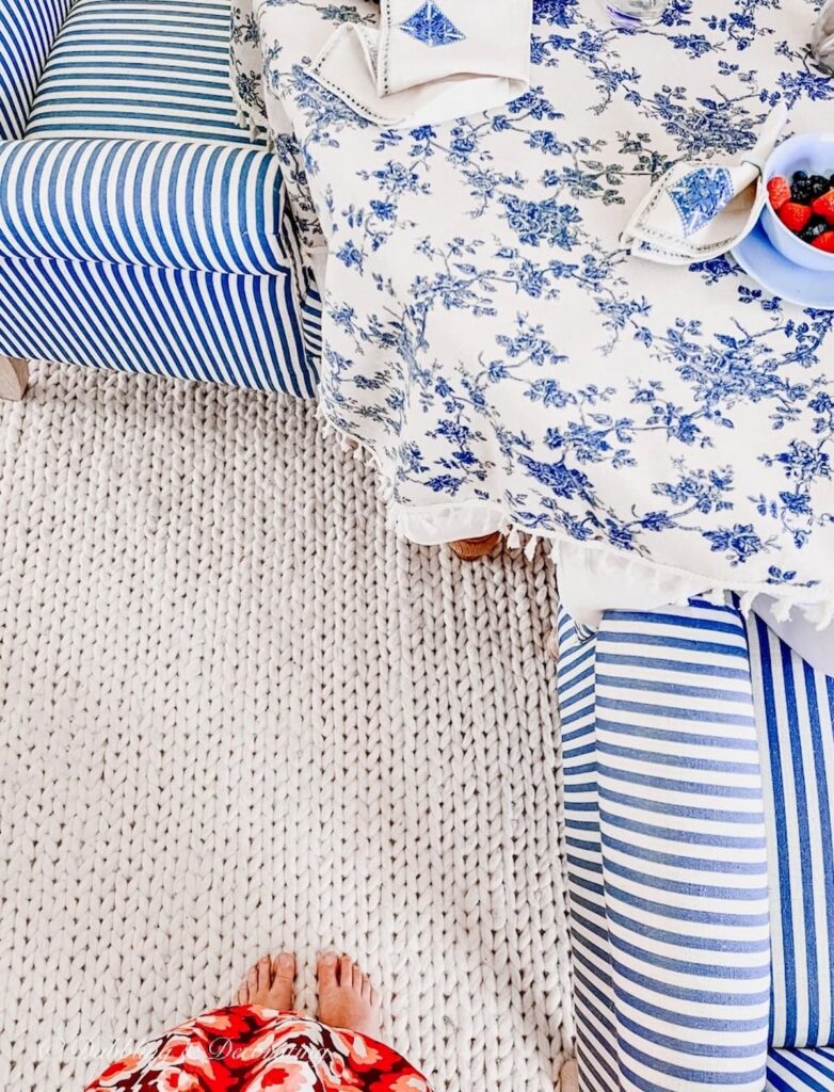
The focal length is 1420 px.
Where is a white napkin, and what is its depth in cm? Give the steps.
Position in the image: (703, 205)
Edge pixels: (638, 255), (786, 122)
Apparent size = √((786 - 638)² + (255 - 122)²) = 199 px
Real size ≈ 21.0 cm
Depth = focal length · real size / apparent size = 1420 · 21.0 / 199 = 149.8 cm
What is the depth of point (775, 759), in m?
1.710
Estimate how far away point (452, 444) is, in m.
1.603
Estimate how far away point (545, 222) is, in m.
1.534
